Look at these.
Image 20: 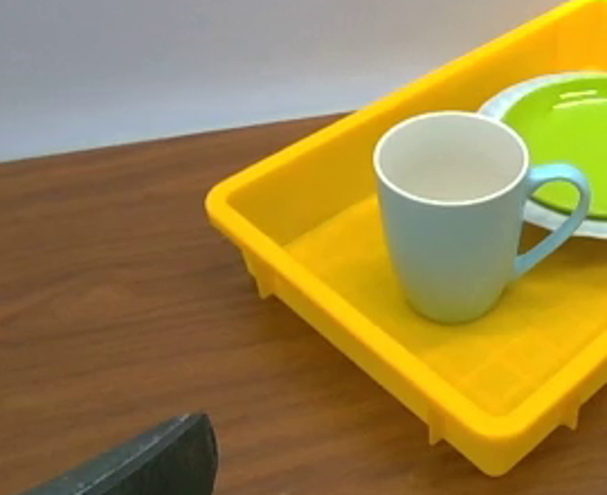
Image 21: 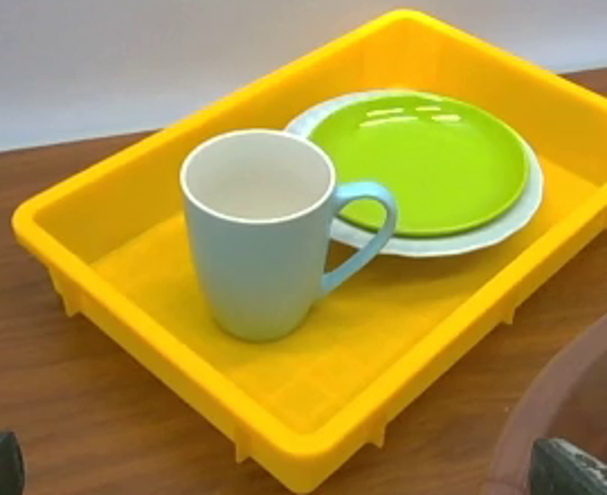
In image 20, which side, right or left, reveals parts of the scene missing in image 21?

left

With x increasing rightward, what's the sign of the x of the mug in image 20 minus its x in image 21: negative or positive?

positive

